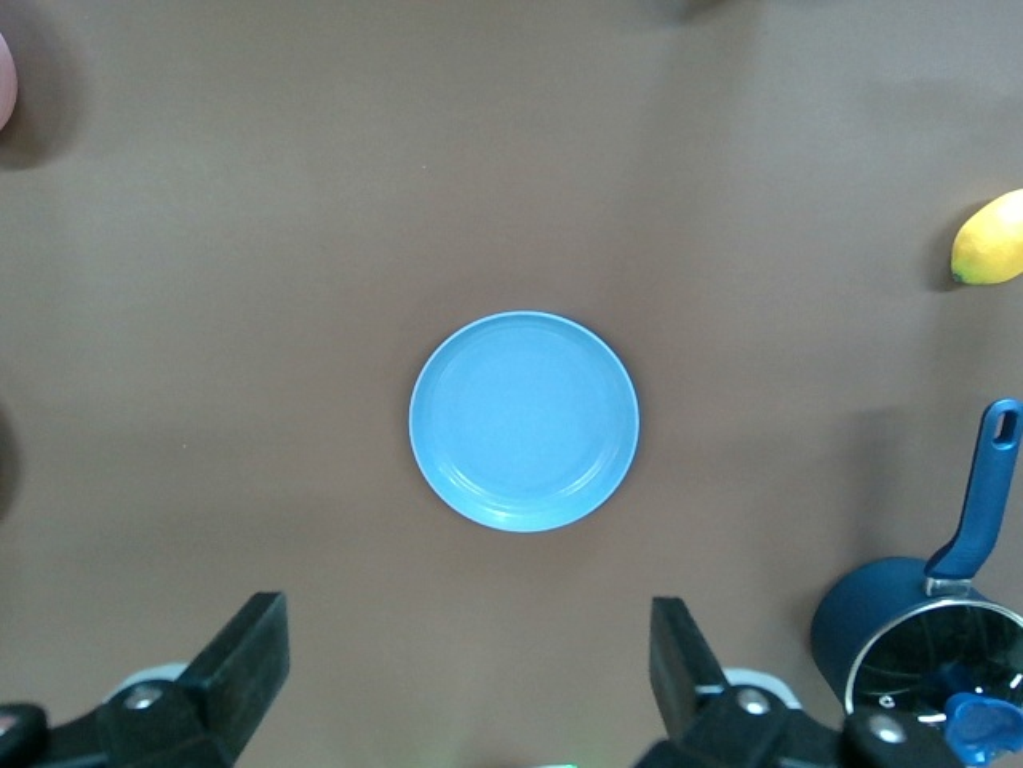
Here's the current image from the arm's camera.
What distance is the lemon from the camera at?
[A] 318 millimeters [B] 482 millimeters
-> [B]
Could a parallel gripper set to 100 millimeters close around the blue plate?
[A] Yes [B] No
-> [B]
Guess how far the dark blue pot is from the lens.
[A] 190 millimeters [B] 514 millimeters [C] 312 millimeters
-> [B]
